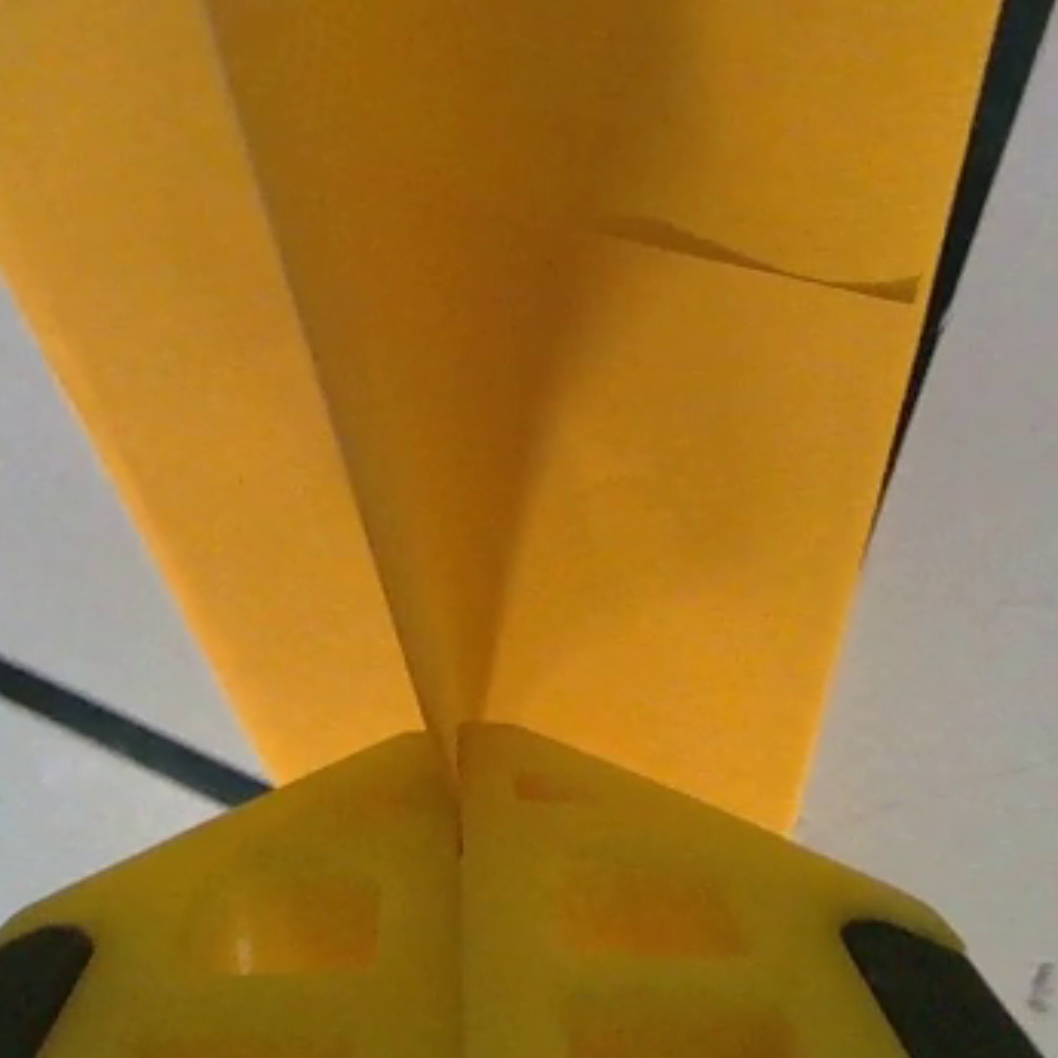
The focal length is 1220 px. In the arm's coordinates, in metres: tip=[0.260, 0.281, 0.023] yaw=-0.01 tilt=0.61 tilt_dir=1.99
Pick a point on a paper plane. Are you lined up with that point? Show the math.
Paper plane: at (495, 151)
Going straight down, the gripper lands at: (490, 762)
Gap right in the picture ≈ 0.002 m
Gap up in the picture ≈ 0.052 m
Picture right, in the arm's axes = (cos(yaw), sin(yaw)) = (cos(-0.01), sin(-0.01)) = (1.000, -0.010)
Picture up, in the arm's axes = (-sin(yaw), cos(yaw)) = (0.010, 1.000)
Move = gap right * picture right + gap up * picture up = 0.002 * (1.000, -0.010) + 0.052 * (0.010, 1.000) = (0.003, 0.052) m
Goal = tip + move = (0.260, 0.281) + (0.003, 0.052) = (0.263, 0.333) m
Distance to move = sqrt(0.003^2 + 0.052^2) = 0.052 m
Lined up (within 0.02 m)? 0.052 >= 0.02, so no
